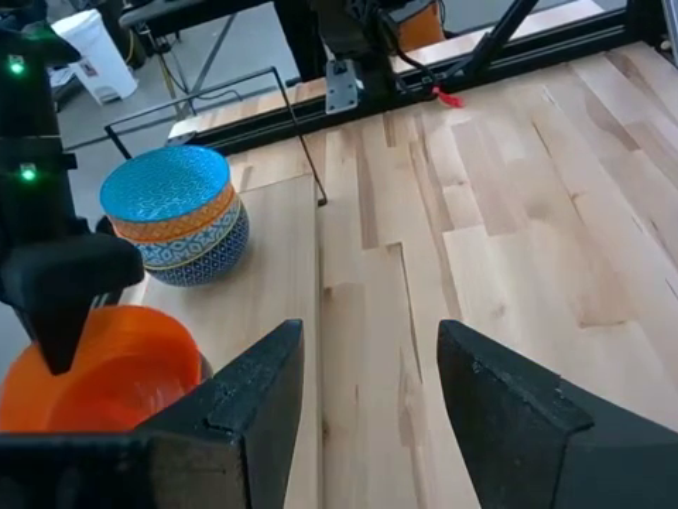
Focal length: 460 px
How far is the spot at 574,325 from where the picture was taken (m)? around 0.378 m
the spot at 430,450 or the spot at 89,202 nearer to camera the spot at 430,450
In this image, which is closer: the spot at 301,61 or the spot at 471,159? the spot at 471,159
